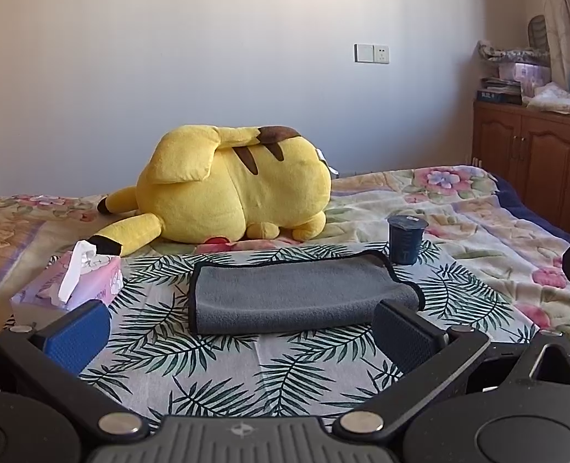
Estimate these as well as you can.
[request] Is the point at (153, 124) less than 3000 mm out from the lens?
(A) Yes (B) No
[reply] (A)
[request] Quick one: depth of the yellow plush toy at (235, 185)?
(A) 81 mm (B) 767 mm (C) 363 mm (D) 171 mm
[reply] (B)
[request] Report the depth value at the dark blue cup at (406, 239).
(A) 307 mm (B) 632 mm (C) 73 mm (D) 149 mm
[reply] (B)
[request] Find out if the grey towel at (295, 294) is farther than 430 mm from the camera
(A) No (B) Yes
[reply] (B)
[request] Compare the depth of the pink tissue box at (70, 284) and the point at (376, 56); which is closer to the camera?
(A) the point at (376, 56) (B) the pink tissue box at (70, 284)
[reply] (B)
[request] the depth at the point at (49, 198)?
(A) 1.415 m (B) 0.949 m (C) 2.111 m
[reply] (B)
